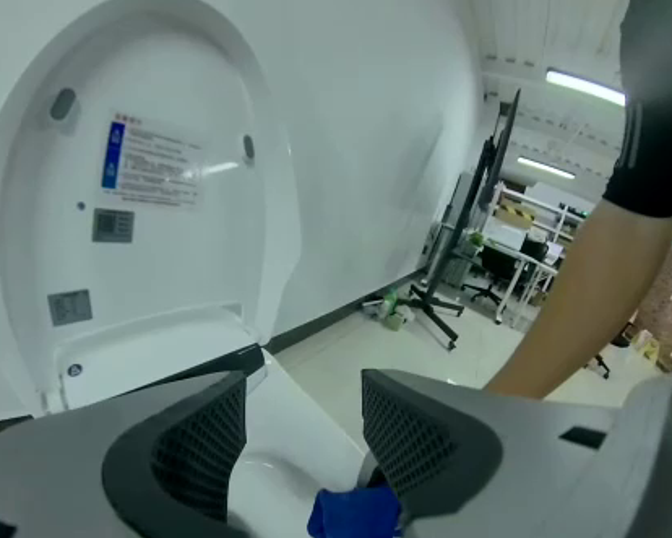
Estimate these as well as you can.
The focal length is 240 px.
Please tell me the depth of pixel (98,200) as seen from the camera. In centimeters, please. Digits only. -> 19.8
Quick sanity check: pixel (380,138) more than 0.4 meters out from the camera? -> yes
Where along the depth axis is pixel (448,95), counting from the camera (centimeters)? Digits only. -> 156.3
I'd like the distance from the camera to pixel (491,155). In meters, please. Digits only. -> 1.573
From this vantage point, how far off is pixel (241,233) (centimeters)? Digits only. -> 38.9
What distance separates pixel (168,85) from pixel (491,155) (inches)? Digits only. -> 79.3
